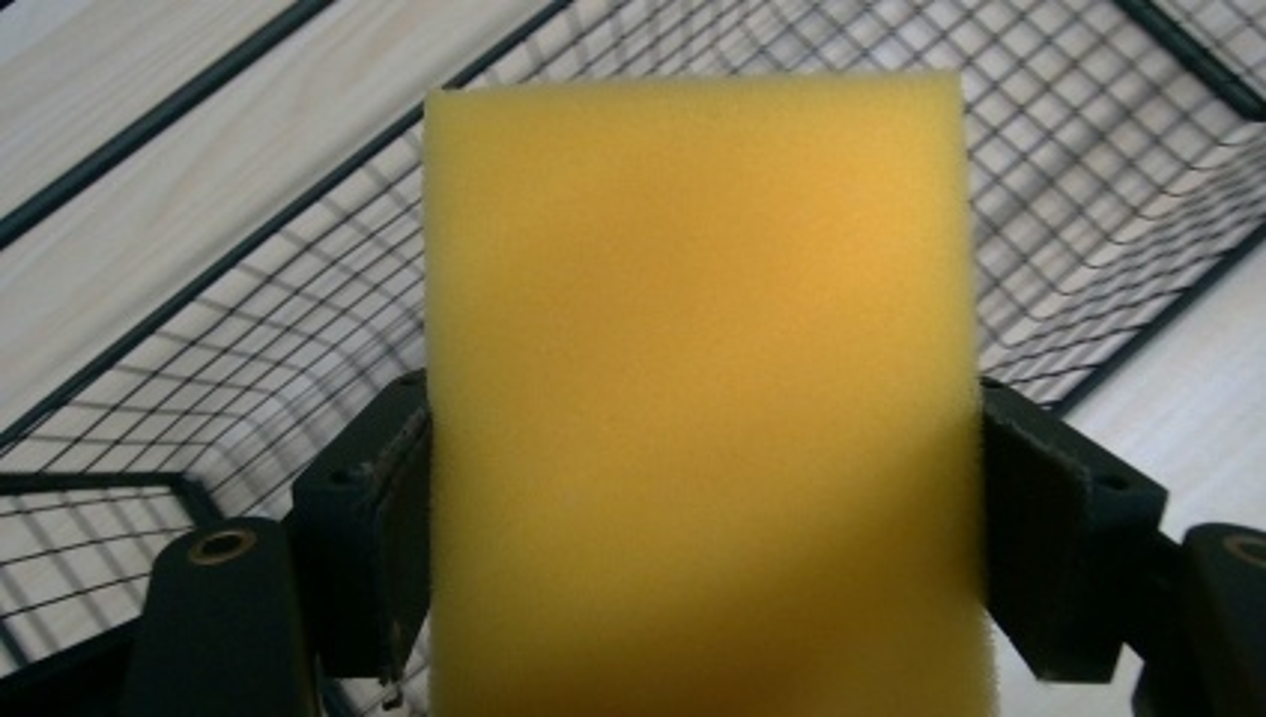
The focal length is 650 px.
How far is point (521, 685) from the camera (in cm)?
7.2
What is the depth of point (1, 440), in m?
0.147
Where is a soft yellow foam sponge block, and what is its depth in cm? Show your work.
Pixel: (700, 348)
Edges: (434, 405), (975, 395)
Size in pixels = sqrt((975 - 434)^2 + (405 - 395)^2) = 541 px
Actual size ≈ 6.1 cm
Depth = focal length * actual size / size in pixels = 650 * 6.1 / 541 = 7.3 cm
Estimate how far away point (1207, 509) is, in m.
0.204
